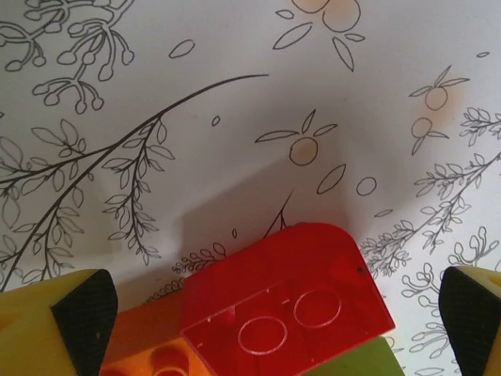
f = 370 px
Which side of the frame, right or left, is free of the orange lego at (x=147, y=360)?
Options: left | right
right
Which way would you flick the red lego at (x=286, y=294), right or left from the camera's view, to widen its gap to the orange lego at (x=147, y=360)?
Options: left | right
right
